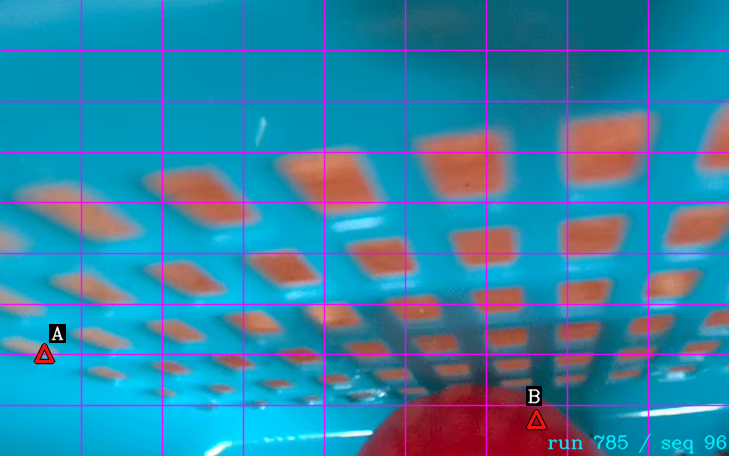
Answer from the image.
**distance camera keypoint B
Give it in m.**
Approx. 0.076 m.

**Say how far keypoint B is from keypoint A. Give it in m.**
Approx. 0.072 m.

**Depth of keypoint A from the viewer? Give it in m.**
Approx. 0.087 m.

